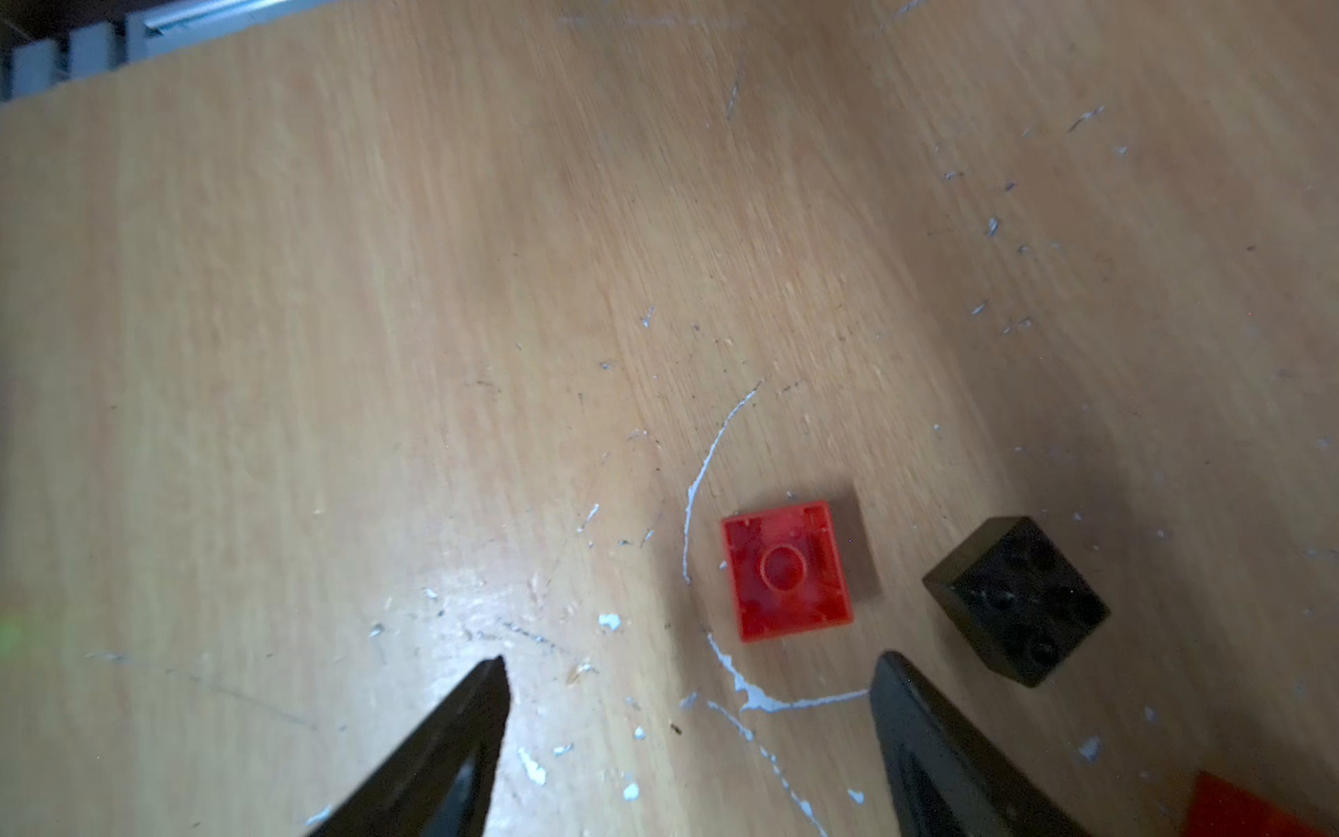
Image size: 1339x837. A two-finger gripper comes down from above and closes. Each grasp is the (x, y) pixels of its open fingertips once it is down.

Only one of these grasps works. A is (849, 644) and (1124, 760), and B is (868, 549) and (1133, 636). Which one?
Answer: B

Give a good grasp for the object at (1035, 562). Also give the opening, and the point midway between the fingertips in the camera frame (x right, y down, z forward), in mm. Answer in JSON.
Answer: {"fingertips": [[935, 654], [1062, 535]], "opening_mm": 55, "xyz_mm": [100, 52, 145]}

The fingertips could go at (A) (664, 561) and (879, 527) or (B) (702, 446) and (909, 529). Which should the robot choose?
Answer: A

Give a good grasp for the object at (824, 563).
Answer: [[690, 581], [861, 550]]

